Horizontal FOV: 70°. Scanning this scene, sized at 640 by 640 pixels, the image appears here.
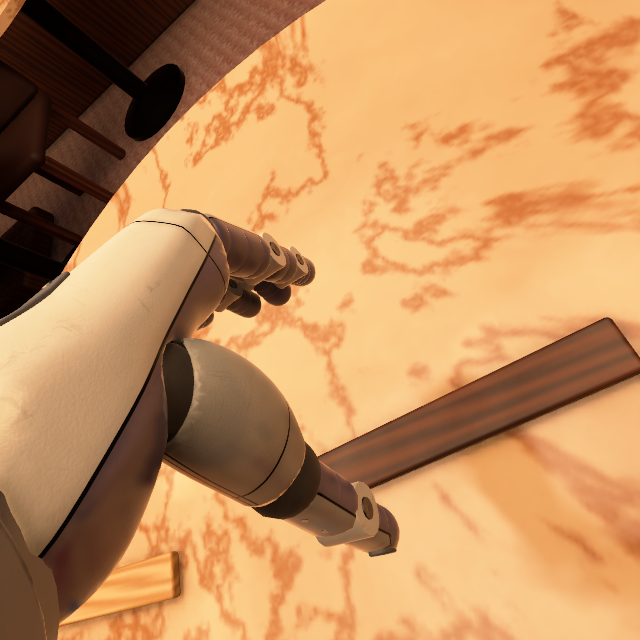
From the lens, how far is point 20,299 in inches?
94.97

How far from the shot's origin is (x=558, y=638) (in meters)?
0.23

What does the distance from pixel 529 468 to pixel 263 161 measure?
0.38 meters

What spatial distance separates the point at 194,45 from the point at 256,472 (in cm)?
274.9

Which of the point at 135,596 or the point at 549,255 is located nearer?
the point at 549,255

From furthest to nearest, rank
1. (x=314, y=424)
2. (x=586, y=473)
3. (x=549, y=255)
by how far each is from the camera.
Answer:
(x=314, y=424) > (x=549, y=255) > (x=586, y=473)

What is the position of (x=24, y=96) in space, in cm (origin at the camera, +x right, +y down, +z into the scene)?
(-132.7, -100.4, 205.7)

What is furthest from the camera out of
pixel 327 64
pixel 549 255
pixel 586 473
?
pixel 327 64

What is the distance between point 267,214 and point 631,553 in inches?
14.80

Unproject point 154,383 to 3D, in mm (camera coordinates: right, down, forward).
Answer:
(-31, 12, 87)

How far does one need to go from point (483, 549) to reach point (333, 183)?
0.31m

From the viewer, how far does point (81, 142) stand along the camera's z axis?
110.29 inches

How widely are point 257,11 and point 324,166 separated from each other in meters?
2.13

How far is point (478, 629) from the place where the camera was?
0.25 metres

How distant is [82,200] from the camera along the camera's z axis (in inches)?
100.02

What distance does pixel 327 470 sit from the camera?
5.30 inches

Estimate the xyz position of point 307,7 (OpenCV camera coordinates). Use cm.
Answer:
(-5.2, -129.3, 189.5)

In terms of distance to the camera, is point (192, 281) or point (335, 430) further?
point (335, 430)

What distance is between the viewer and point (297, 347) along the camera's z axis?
0.38 m

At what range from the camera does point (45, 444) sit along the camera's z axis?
0.07 metres

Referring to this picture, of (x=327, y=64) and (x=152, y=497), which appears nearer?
(x=152, y=497)

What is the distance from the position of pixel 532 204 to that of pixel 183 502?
363 mm

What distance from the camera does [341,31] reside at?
1.557 feet
